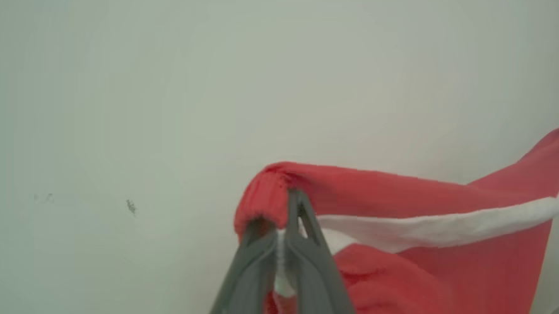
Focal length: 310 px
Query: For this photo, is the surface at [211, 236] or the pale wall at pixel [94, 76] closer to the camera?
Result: pale wall at pixel [94, 76]
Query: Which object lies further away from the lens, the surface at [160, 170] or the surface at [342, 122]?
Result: surface at [342, 122]
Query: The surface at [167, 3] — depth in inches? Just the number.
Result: 7.5
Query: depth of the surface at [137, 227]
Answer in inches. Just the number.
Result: 7.8
